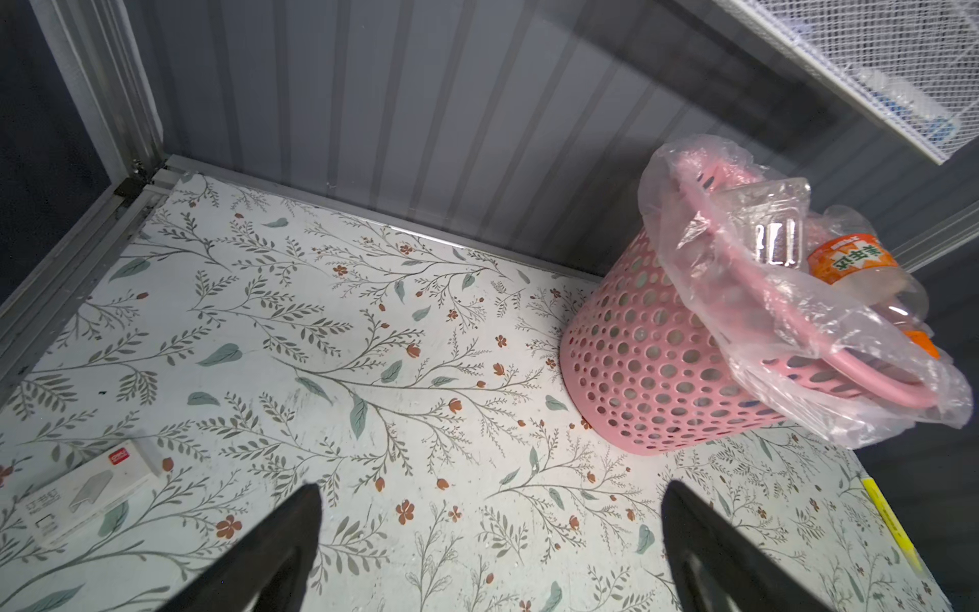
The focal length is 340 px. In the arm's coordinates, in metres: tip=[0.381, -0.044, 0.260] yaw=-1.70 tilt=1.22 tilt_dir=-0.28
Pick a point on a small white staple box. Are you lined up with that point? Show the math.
Small white staple box: at (103, 481)
Where the gripper would land if lowered straight down: (370, 589)
Offset right in the picture ≈ -0.185 m
Offset up in the picture ≈ 0.049 m
Picture right, in the arm's axes = (cos(yaw), sin(yaw)) = (cos(-1.70), sin(-1.70)) = (-0.129, -0.992)
Picture up, in the arm's axes = (-sin(yaw), cos(yaw)) = (0.992, -0.129)
Move = offset right · picture right + offset up · picture up = -0.185 · (-0.129, -0.992) + 0.049 · (0.992, -0.129) = (0.072, 0.177) m
Goal = tip + move = (0.381, -0.044) + (0.072, 0.177) = (0.453, 0.133) m
Length of the move = √(0.072² + 0.177²) = 0.191 m
Lined up (within 0.02 m)? 0.191 ≥ 0.02, so no
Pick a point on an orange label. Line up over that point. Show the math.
Orange label: at (851, 253)
Where the gripper would land if lowered straight down: (370, 589)
Offset right in the picture ≈ 0.353 m
Offset up in the picture ≈ 0.217 m
Picture right, in the arm's axes = (cos(yaw), sin(yaw)) = (cos(-1.70), sin(-1.70)) = (-0.129, -0.992)
Picture up, in the arm's axes = (-sin(yaw), cos(yaw)) = (0.992, -0.129)
Move = offset right · picture right + offset up · picture up = 0.353 · (-0.129, -0.992) + 0.217 · (0.992, -0.129) = (0.170, -0.378) m
Goal = tip + move = (0.381, -0.044) + (0.170, -0.378) = (0.551, -0.422) m
Length of the move = √(0.170² + (-0.378)²) = 0.414 m
Lined up before the move (within 0.02 m)? 0.414 ≥ 0.02, so no
